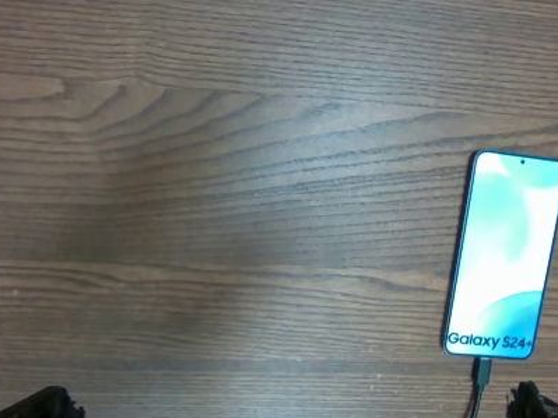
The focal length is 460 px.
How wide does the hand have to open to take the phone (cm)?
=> 7.4
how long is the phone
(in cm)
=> 15.4
